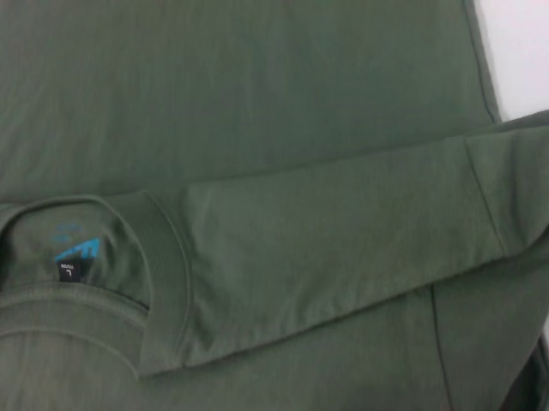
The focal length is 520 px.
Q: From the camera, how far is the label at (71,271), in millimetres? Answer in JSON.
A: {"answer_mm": 326}
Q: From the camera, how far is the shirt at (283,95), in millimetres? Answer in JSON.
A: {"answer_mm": 299}
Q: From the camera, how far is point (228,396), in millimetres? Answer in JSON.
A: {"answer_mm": 250}
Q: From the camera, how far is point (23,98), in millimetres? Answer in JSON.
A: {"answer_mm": 413}
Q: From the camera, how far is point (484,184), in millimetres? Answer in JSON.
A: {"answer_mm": 224}
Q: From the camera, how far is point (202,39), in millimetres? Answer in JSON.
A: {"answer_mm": 346}
